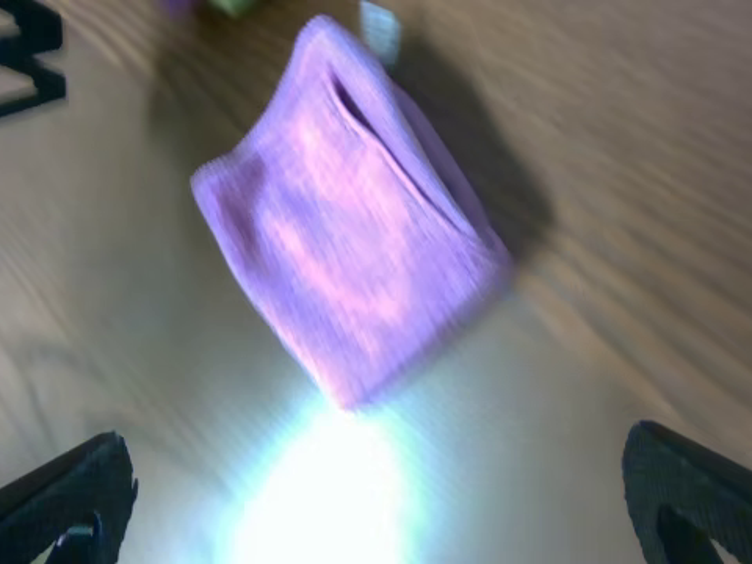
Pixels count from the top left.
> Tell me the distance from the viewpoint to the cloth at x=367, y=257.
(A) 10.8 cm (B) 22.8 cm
B
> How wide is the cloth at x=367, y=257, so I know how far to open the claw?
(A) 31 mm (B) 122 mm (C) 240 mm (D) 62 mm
B
